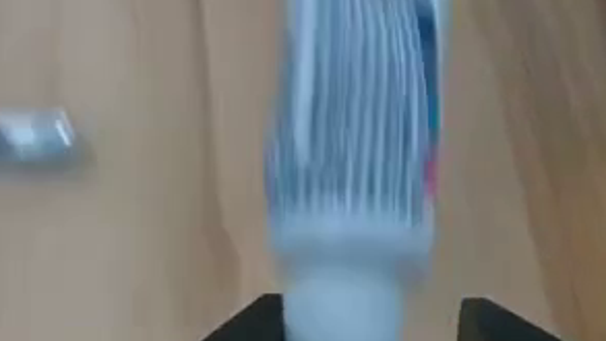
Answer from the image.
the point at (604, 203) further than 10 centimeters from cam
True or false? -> True
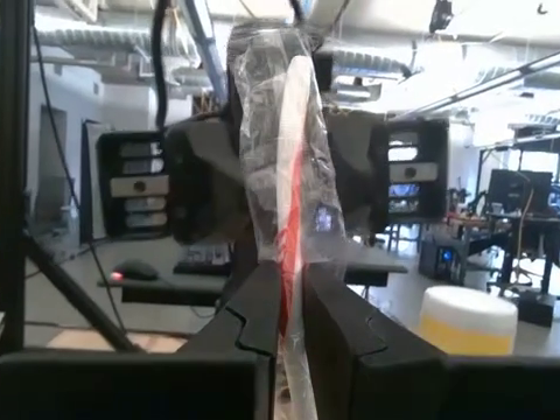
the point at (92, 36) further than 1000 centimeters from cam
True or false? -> False
